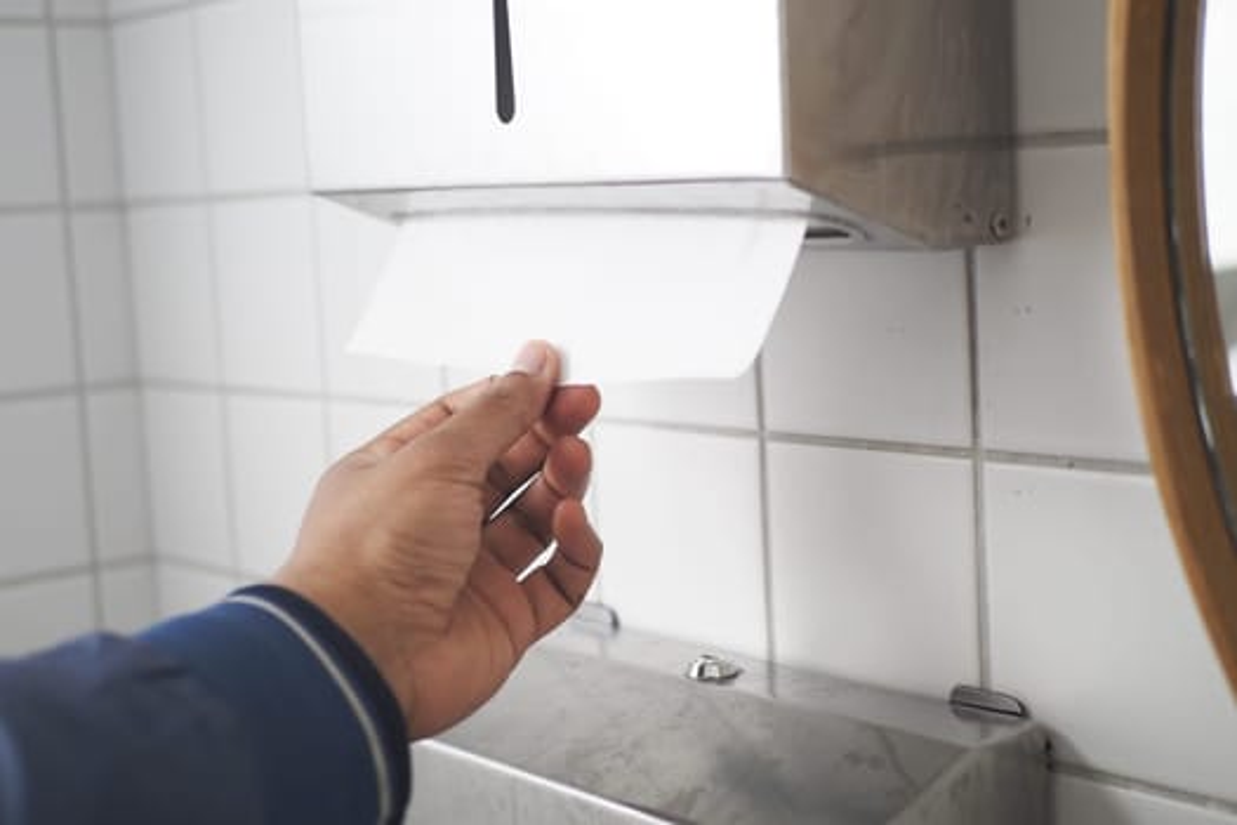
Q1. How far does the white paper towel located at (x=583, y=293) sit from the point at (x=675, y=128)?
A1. About 0.4 ft, straight-line.

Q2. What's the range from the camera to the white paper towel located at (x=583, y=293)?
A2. 3.9 ft.

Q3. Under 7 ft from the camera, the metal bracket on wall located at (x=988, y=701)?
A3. Yes

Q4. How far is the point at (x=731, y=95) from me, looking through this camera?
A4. Somewhere near 3.5 ft.

